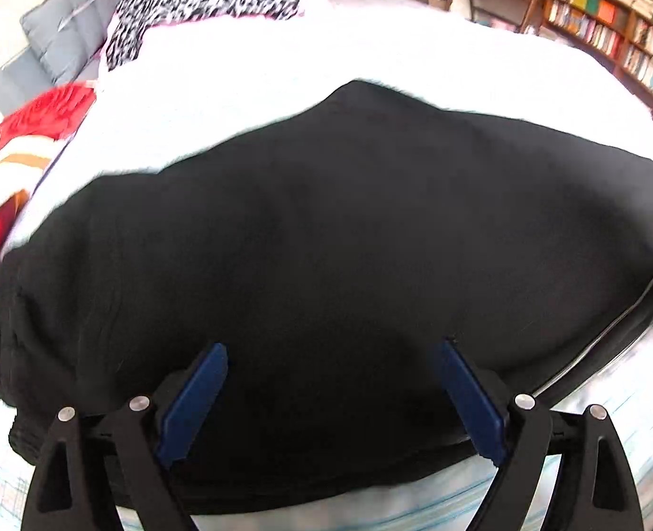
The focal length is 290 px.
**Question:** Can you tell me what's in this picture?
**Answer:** A black piece of fabric or clothing is spread over a white surface, with two dark gripper fingers with blue pads in front, colorful fabrics at the upper left and a bookshelf at the upper right.

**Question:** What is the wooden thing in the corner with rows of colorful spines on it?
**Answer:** A bookshelf

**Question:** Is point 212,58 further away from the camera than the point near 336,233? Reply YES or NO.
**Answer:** YES

